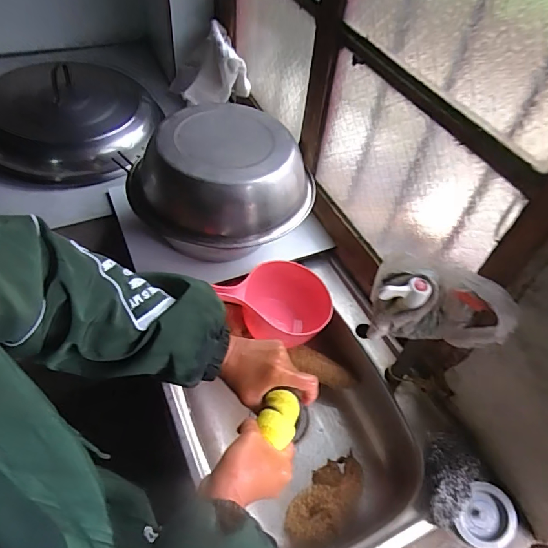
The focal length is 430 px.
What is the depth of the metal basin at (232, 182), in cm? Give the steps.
Endpoints: (124, 186), (316, 184)
Actual size ~ 34.7 cm
Size in pixels = sqrt((316 - 124)**2 + (186 - 184)**2) = 192 px
Distance from the camera = focal length * actual size / size in pixels = 430 * 34.7 / 192 = 77.7 cm
